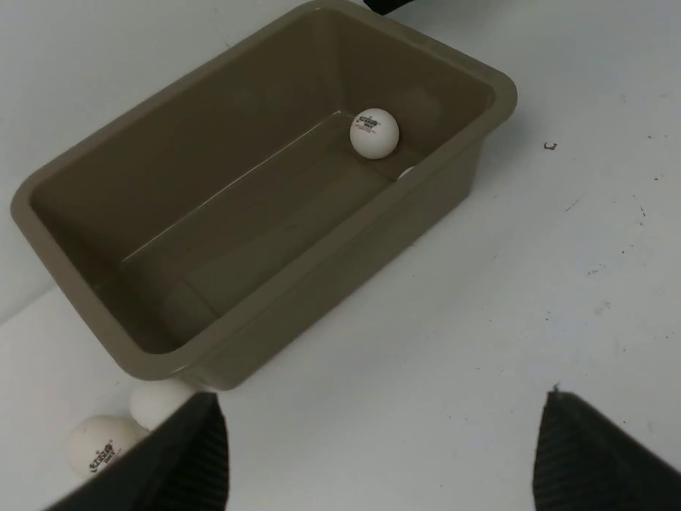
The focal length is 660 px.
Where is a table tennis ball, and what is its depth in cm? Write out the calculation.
Position in the image: (374, 127)
Opposite edges: (349, 133), (399, 133)
Span in pixels = 399 - 349 = 50 px
Physical span ≈ 4.1 cm
Depth = focal length * physical span / span in pixels = 660 * 4.1 / 50 = 54.1 cm
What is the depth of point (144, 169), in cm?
50.5
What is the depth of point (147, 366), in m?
0.36
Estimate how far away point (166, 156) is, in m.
0.51
